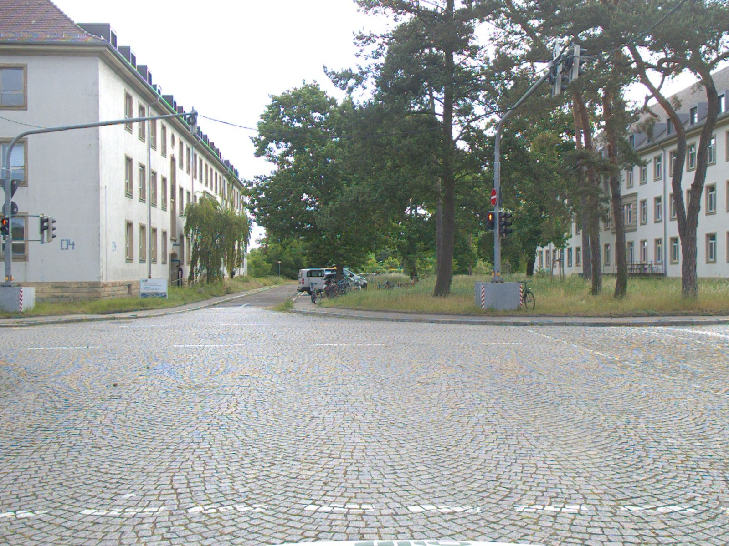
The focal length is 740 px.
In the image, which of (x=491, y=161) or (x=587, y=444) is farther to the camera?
(x=491, y=161)

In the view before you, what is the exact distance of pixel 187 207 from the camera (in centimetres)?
5505

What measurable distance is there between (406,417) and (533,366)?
4.96 meters

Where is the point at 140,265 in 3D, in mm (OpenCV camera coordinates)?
(-13243, -461, 43560)

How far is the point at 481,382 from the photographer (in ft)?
34.0

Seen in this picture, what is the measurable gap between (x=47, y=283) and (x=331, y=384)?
98.4 feet

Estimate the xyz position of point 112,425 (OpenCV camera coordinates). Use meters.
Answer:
(-2.57, 1.48, 7.54)

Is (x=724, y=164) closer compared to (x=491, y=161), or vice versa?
(x=491, y=161)

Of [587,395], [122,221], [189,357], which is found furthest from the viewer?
[122,221]

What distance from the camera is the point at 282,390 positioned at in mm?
9502

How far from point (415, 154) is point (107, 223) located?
17.1 meters

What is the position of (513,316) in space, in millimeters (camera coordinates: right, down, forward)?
(5021, 1402, 24688)

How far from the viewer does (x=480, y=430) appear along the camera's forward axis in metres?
7.18

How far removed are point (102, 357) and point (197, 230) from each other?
4422 cm

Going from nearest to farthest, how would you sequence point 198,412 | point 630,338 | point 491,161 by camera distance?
1. point 198,412
2. point 630,338
3. point 491,161

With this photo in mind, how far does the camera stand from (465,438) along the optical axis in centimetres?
685

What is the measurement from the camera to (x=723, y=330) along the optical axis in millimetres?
19087

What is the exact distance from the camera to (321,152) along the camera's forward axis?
43088mm

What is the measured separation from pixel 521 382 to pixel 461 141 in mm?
22487

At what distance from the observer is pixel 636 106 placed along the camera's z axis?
23128 mm

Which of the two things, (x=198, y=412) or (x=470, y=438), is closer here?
(x=470, y=438)

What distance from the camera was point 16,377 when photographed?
37.2 feet

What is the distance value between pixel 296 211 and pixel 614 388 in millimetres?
36774
